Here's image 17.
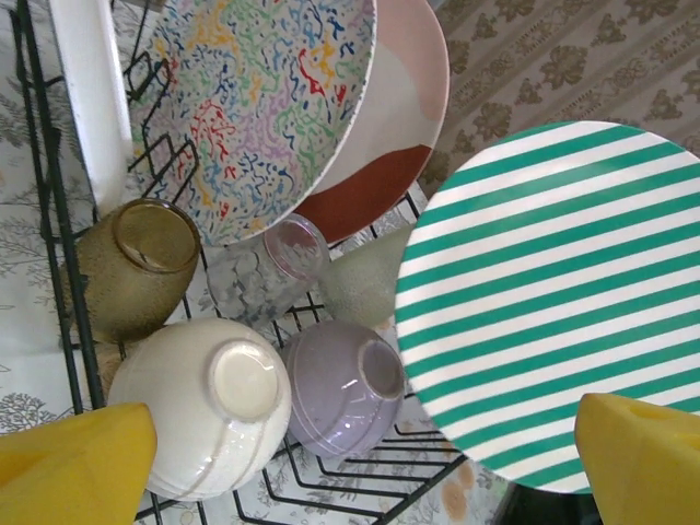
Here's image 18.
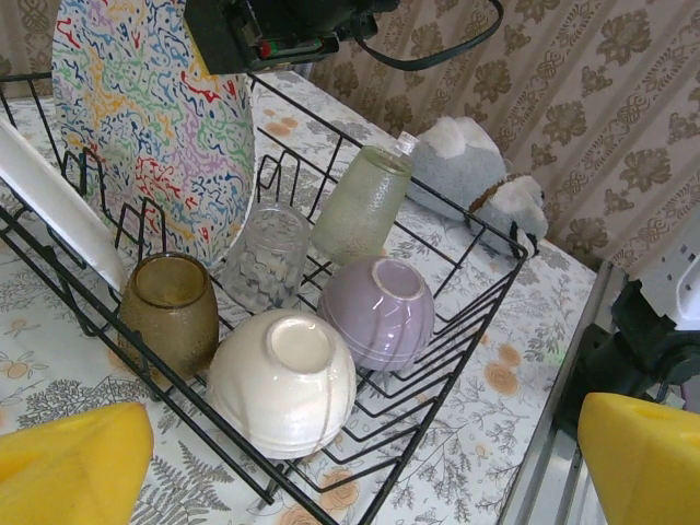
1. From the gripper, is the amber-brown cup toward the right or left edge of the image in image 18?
left
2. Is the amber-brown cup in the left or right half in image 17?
left
